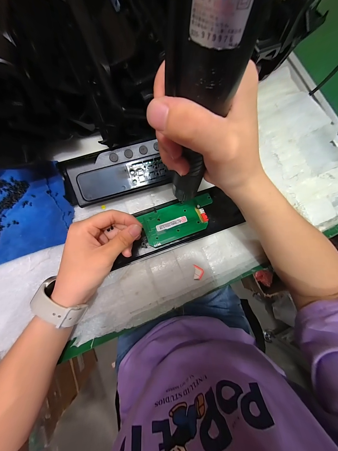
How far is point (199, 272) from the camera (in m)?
0.260
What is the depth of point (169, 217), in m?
0.259
